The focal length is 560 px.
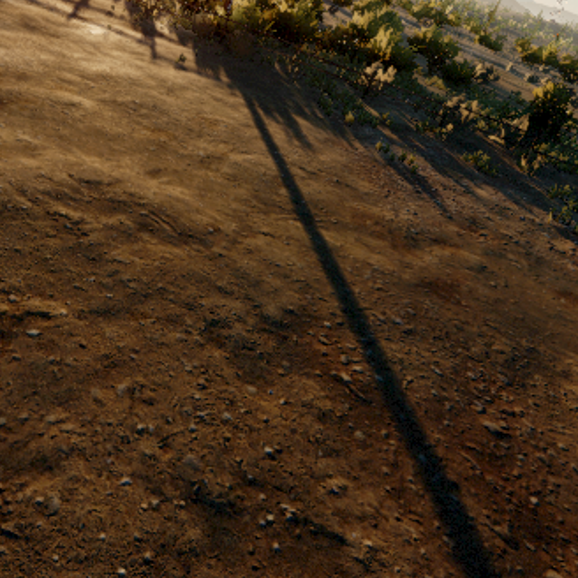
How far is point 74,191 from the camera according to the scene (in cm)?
654

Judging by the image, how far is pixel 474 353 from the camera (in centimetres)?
714

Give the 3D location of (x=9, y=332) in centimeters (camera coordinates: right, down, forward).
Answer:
(-231, 35, 448)

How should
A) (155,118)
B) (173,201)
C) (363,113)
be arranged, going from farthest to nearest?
1. (363,113)
2. (155,118)
3. (173,201)

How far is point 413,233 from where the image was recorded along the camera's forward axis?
955 cm

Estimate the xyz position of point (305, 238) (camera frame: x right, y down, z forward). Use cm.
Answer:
(20, -73, 789)

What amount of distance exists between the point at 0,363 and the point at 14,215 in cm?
216

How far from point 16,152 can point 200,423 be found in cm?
458

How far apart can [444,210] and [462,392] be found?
5587mm

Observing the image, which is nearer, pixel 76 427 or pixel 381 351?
pixel 76 427

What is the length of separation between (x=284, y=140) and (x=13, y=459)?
8.81 metres

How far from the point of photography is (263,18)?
60.7 ft

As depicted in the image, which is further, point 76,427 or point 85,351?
point 85,351

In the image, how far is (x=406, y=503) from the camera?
483 centimetres

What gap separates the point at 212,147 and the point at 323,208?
223cm

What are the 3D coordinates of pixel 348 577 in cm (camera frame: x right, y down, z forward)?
(34, 183, 410)

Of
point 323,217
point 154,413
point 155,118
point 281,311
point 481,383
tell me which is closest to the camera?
point 154,413

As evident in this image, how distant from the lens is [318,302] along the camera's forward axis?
6.67 metres

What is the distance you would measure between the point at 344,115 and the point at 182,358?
36.7ft

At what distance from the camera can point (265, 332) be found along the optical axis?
19.2 ft

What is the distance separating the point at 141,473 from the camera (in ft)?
13.1

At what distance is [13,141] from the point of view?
6.98m

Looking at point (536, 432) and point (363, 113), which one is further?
point (363, 113)
